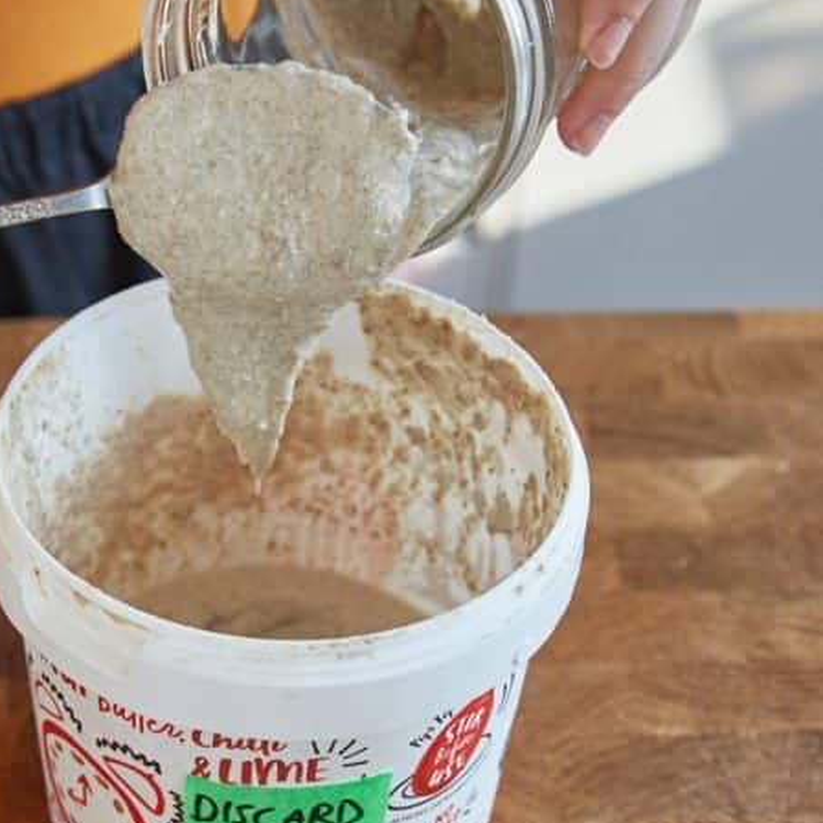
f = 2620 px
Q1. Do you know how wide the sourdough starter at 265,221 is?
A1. The true width of the sourdough starter at 265,221 is 2.5 inches.

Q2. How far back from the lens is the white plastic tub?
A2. Along the camera's viewing axis, the white plastic tub is 21.0 inches out.

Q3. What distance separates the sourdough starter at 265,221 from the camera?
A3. In camera coordinates, the sourdough starter at 265,221 has a depth of 22.1 inches.

